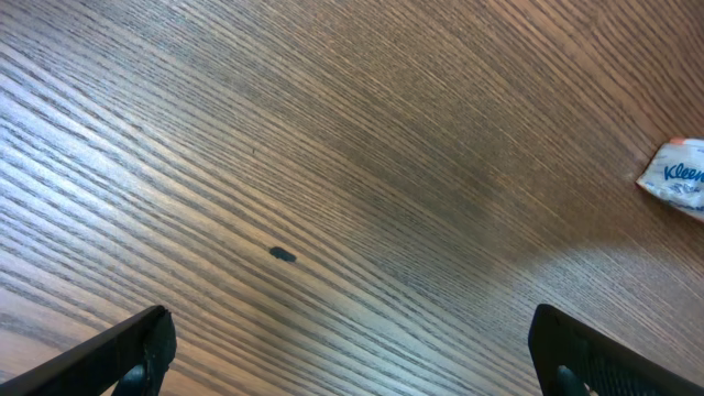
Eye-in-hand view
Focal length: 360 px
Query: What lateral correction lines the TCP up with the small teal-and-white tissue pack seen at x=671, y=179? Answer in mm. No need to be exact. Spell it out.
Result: right by one hundred forty-nine millimetres
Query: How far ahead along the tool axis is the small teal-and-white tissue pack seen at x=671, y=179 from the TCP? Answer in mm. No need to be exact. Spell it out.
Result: eighty-two millimetres
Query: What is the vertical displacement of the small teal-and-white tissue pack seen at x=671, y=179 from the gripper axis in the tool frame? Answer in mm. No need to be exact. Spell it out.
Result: up by eight millimetres
